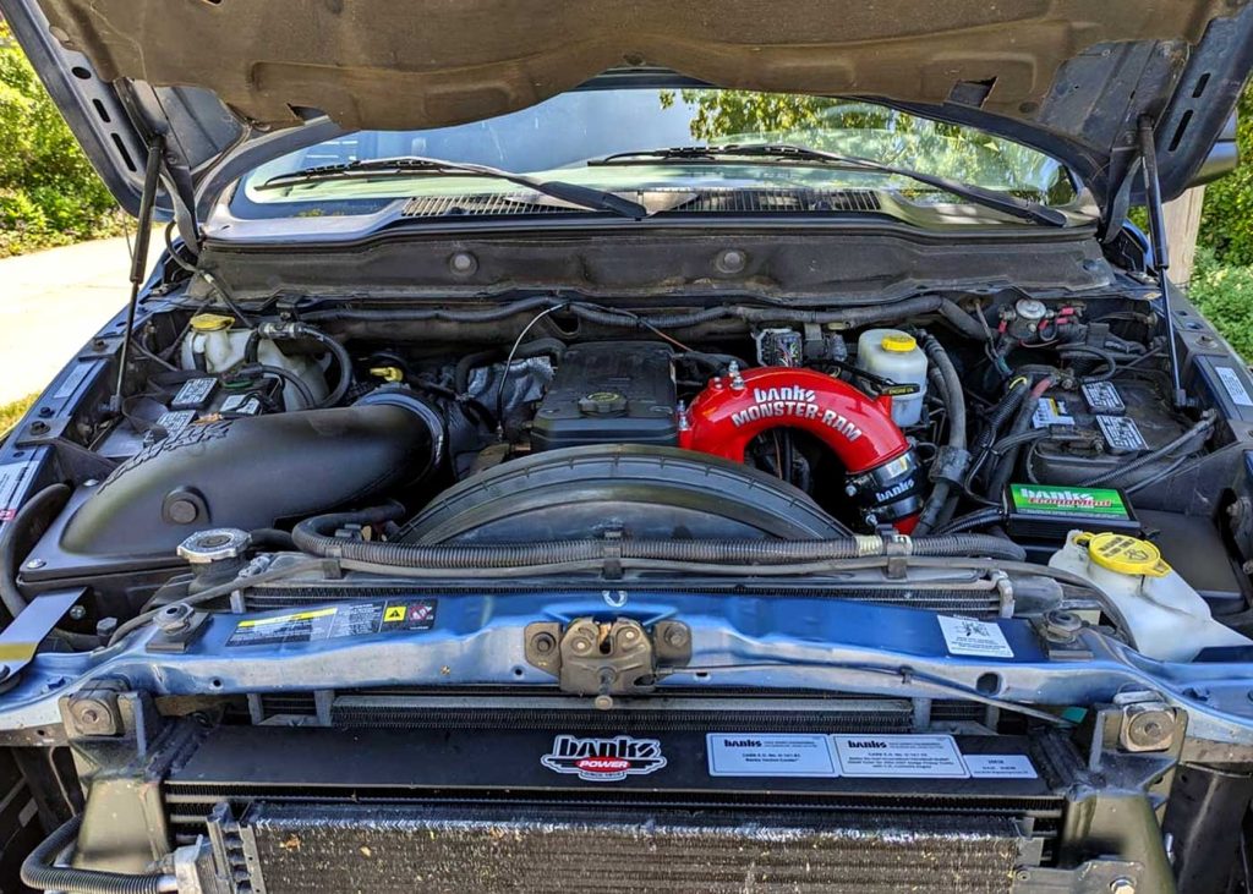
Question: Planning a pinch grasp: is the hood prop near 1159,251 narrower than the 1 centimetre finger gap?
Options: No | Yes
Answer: No

